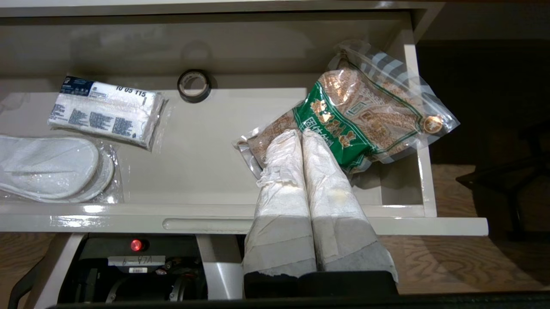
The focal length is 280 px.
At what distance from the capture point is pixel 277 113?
1.713ft

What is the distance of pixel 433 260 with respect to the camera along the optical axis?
32.60 inches

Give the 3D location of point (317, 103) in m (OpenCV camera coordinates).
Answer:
(0.061, -0.087, 0.433)

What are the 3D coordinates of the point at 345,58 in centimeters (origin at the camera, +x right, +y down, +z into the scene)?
(10.6, -16.2, 44.3)

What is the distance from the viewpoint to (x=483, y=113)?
912mm

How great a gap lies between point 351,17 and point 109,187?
0.484m

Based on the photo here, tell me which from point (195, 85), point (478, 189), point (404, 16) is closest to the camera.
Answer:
point (404, 16)

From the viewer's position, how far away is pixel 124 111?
1.602 ft

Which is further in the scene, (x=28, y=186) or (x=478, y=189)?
(x=478, y=189)

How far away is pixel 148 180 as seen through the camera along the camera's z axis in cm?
50.3

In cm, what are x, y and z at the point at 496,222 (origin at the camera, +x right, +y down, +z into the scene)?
(67.5, 19.7, 85.5)

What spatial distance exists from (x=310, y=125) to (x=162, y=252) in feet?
1.418

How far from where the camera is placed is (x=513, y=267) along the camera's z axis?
838 millimetres

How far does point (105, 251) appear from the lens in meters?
0.607

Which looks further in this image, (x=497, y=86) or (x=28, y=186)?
(x=497, y=86)

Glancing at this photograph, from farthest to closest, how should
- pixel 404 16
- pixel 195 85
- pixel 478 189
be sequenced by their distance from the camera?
pixel 478 189 → pixel 195 85 → pixel 404 16

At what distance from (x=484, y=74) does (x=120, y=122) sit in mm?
1114

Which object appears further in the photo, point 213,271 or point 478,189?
point 478,189

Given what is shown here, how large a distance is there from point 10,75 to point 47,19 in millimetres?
276

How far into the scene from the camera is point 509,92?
93.0cm

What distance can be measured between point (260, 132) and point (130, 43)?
25.8 centimetres

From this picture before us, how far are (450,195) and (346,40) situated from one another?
0.675m

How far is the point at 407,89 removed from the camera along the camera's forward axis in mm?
364
